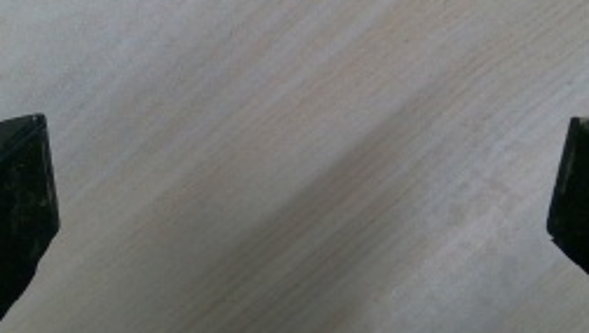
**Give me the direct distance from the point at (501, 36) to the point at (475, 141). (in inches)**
1.2 in

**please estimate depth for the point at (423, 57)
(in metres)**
0.143 m

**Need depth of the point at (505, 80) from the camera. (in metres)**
0.146 m

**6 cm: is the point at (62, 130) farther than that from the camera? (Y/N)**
Y

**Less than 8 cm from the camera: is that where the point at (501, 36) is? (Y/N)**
N

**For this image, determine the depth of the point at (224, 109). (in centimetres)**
13.7 cm

